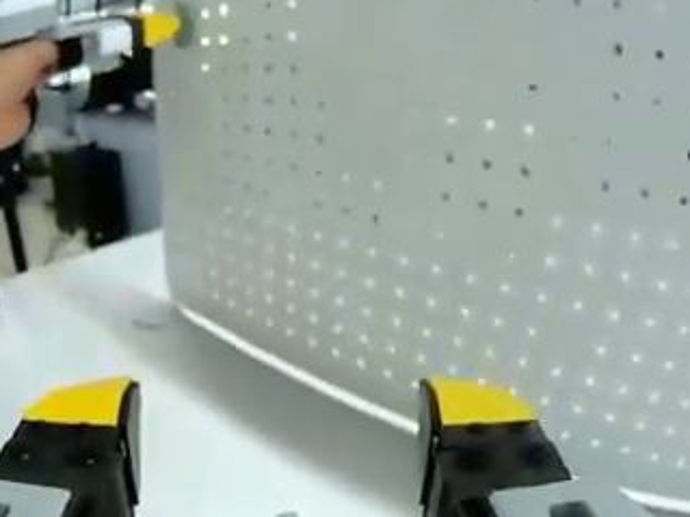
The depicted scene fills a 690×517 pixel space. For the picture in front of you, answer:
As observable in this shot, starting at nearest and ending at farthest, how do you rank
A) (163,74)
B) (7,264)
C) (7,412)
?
(7,412) < (163,74) < (7,264)

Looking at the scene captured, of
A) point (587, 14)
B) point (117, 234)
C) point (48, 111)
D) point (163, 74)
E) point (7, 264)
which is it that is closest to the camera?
point (587, 14)

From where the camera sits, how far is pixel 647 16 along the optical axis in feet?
0.608

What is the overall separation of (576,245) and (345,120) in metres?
0.180

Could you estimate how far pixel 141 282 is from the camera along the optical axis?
0.574 metres

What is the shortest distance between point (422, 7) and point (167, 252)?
0.383m

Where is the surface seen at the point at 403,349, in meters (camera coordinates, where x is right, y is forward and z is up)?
(0.046, 0.354, -0.072)

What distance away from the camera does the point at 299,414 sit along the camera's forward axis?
389 mm

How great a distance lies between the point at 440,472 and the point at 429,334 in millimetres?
263

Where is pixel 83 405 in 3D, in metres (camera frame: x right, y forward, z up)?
(-0.058, 0.091, -0.037)

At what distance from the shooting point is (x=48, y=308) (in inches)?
18.96

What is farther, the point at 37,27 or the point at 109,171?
the point at 109,171

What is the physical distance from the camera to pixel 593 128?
0.746ft

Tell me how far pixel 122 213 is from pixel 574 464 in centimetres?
269.6

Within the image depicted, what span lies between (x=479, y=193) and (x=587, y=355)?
0.133m

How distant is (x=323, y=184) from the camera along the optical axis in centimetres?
34.6

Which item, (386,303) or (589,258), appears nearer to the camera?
(589,258)

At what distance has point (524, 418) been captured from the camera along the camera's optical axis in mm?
91

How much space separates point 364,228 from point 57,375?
330 mm

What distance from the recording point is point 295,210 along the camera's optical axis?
0.369 meters

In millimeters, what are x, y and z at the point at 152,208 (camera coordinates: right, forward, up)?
(-1055, 2361, 253)

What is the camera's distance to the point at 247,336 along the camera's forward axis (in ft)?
1.507

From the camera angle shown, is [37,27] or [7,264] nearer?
[37,27]
